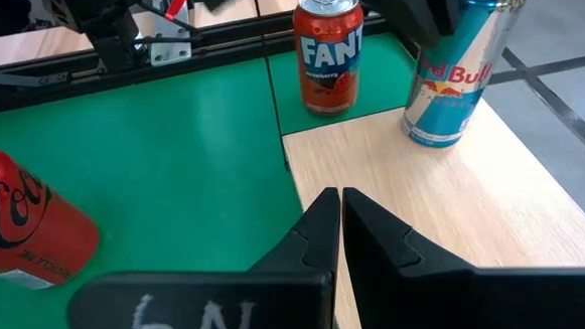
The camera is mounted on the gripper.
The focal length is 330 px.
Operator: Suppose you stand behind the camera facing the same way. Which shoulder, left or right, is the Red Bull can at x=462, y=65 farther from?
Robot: Left
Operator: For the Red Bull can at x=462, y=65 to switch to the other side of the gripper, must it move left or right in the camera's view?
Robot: Left
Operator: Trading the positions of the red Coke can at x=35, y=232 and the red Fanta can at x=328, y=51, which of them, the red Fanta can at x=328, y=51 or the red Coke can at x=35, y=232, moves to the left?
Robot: The red Fanta can
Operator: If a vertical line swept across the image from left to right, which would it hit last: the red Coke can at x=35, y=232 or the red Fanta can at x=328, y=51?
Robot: The red Fanta can
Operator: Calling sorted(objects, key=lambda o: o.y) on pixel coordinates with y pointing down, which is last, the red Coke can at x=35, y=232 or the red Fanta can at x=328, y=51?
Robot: The red Coke can
